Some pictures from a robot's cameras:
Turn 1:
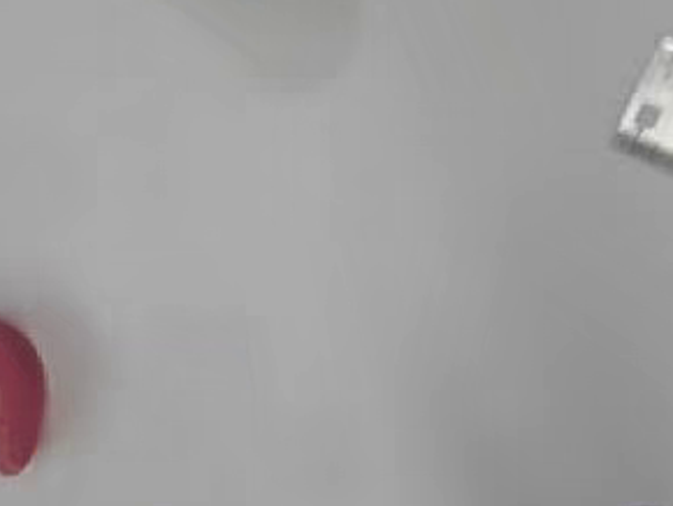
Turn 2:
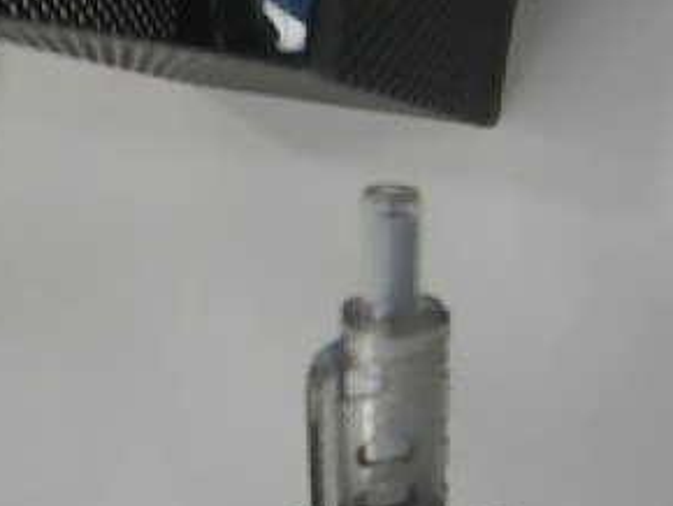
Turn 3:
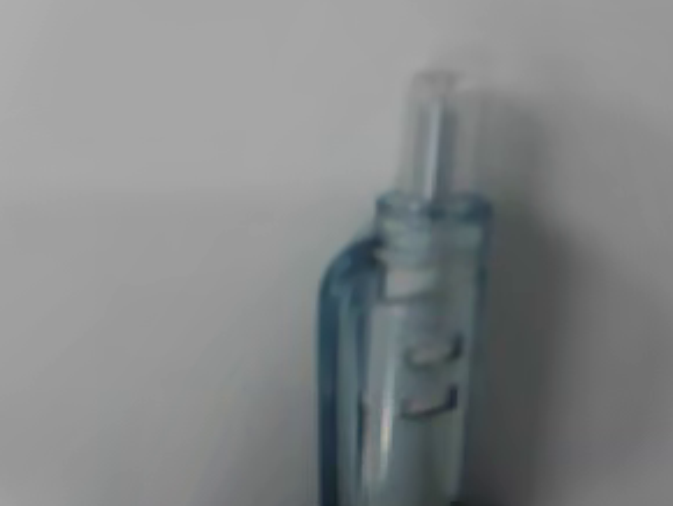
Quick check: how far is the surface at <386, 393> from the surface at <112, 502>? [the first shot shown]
8.0 cm
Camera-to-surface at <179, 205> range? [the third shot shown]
11.3 cm
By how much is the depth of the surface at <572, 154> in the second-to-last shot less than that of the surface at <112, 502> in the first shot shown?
7.7 cm
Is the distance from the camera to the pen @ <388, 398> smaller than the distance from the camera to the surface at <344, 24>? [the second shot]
yes
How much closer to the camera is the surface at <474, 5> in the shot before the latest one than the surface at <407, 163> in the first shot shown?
7.9 cm
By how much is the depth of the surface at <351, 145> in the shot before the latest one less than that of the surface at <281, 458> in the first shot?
5.1 cm
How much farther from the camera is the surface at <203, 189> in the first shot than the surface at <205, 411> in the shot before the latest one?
3.9 cm
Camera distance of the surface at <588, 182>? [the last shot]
10.5 cm
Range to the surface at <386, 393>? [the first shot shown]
28.7 cm
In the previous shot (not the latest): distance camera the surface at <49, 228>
26.8 cm
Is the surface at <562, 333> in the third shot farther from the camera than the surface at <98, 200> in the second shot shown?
no
